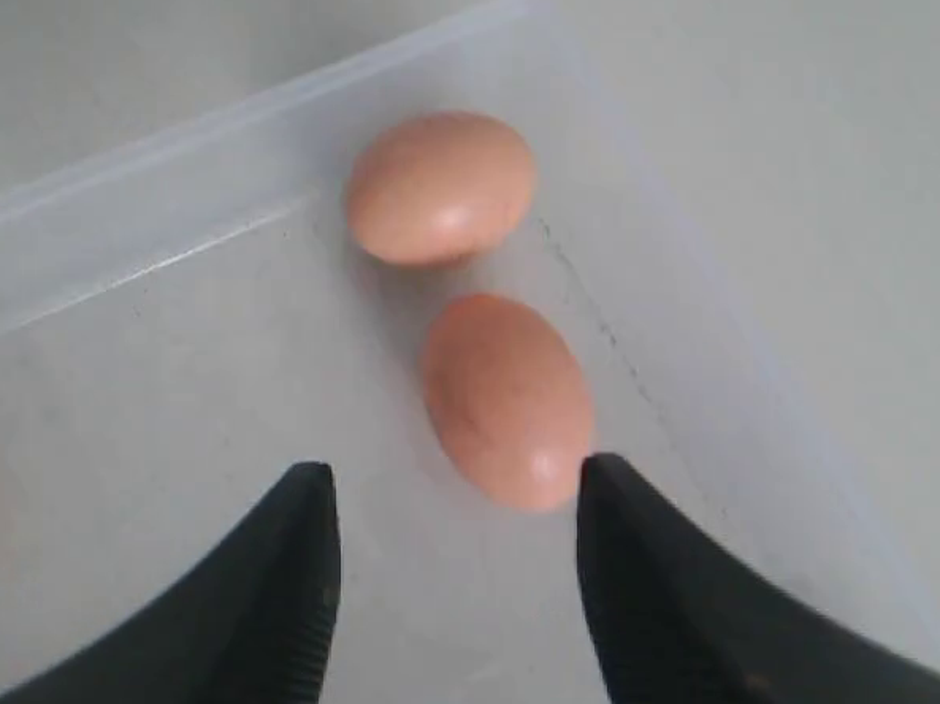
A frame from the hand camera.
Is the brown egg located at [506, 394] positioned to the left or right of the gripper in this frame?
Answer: right
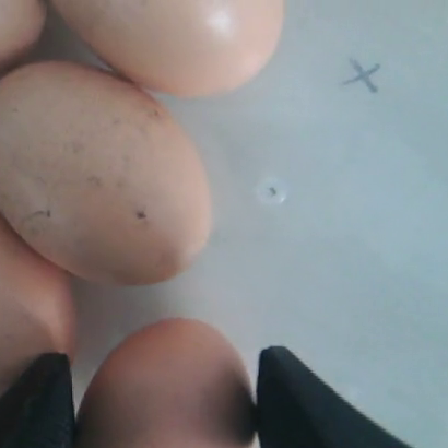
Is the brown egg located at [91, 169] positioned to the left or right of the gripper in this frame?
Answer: left
